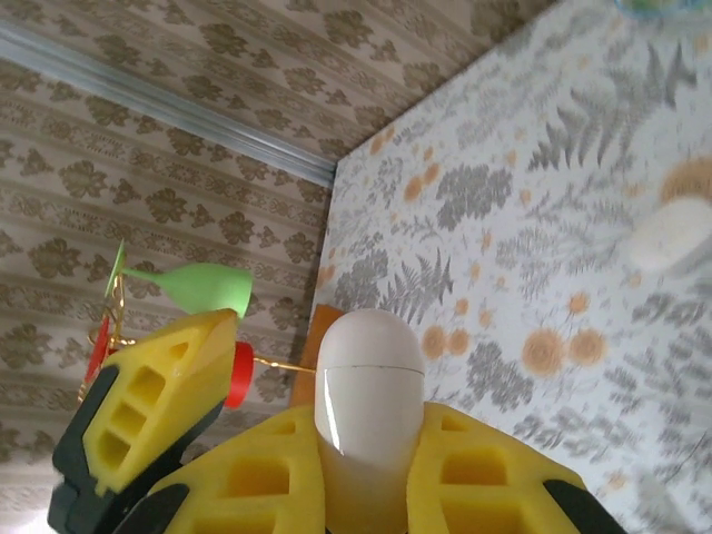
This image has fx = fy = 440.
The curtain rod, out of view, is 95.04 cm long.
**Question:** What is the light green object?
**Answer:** a stemmed goblet

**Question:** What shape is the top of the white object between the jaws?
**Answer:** rounded dome

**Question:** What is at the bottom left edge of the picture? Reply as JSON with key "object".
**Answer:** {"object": "yellow and black gripper finger"}

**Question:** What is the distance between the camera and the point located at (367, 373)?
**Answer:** approximately 7.7 cm

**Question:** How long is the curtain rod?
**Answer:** 95.04 cm

